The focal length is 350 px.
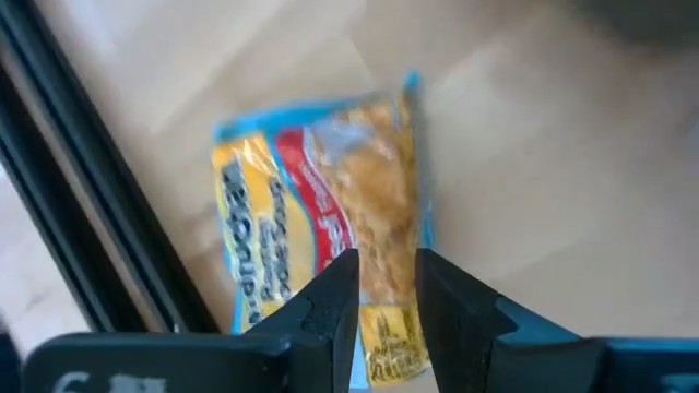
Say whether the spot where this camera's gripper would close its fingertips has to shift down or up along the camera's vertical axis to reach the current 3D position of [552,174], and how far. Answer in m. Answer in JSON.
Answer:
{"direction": "up", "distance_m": 0.030}

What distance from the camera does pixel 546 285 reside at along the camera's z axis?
0.152 m

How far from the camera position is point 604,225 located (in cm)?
14.2

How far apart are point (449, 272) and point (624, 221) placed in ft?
0.328

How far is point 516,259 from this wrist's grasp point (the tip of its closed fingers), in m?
0.077

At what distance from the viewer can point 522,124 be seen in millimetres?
148

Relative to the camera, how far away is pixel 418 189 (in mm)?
165

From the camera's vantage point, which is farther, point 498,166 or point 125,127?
point 125,127

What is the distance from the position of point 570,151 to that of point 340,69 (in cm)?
10.8

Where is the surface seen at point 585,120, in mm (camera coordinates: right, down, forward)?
(93, -32, 140)

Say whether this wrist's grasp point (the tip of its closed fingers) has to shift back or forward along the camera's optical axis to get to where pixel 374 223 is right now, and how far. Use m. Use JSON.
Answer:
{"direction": "forward", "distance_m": 0.043}

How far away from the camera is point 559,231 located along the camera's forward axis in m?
0.148

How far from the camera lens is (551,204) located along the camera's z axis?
0.148 m

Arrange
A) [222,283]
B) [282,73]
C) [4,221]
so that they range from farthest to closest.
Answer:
[4,221], [222,283], [282,73]

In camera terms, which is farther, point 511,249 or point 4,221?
point 4,221

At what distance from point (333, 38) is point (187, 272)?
0.161 meters

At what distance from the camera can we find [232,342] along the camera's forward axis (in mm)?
35

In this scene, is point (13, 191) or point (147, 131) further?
point (13, 191)

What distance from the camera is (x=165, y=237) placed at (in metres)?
0.221

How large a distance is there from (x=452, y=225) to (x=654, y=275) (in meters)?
0.079

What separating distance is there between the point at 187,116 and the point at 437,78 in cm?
14.3

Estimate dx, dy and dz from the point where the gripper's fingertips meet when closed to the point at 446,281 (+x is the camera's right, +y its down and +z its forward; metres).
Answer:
(0.011, -0.001, -0.028)

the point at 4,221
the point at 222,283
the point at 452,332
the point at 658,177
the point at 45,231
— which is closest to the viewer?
the point at 452,332

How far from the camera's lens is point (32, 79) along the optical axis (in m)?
0.232

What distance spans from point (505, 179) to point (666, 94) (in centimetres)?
6.4

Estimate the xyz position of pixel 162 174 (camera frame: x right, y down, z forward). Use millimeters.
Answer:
(-117, -16, 216)

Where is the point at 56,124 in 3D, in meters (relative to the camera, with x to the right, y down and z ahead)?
(-0.193, -0.049, 0.227)
